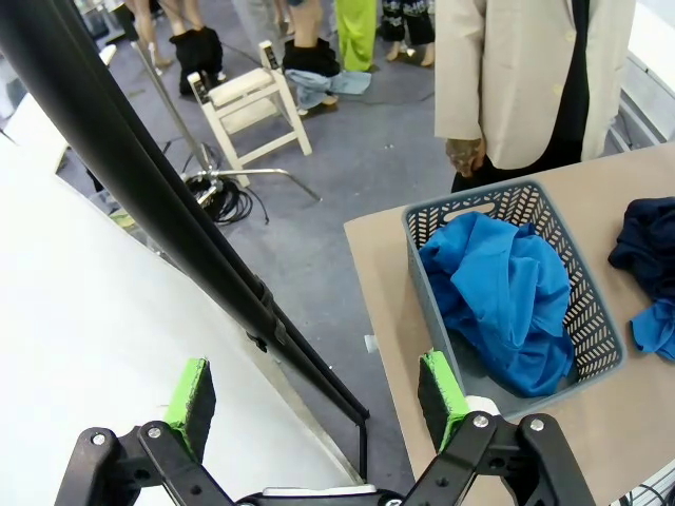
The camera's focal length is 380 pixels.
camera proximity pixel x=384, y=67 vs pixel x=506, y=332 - pixel x=506, y=332
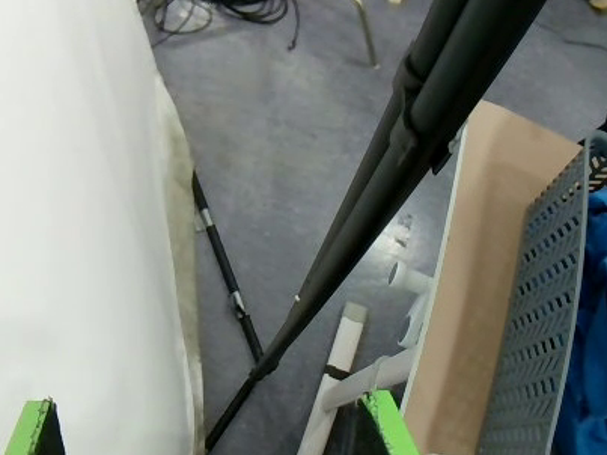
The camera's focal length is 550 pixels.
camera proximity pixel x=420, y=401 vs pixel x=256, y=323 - pixel x=420, y=401
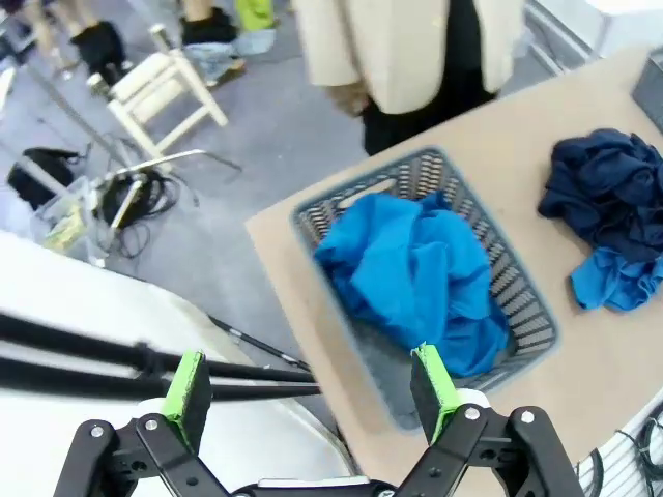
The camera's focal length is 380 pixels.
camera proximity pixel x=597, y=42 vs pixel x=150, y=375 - pixel x=150, y=375
